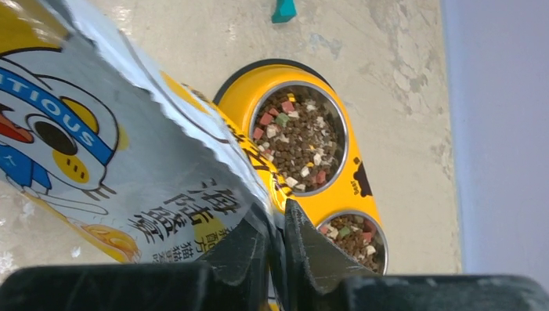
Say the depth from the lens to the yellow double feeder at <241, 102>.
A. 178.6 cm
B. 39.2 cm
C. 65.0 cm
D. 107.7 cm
B. 39.2 cm
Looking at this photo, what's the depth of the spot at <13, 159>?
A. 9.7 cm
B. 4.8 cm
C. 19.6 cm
C. 19.6 cm
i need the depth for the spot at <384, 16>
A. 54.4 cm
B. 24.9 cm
A. 54.4 cm
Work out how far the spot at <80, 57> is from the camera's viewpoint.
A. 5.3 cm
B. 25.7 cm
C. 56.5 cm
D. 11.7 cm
D. 11.7 cm
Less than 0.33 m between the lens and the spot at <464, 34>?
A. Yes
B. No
B. No
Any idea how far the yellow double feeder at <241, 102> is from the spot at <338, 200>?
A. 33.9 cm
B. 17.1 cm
B. 17.1 cm
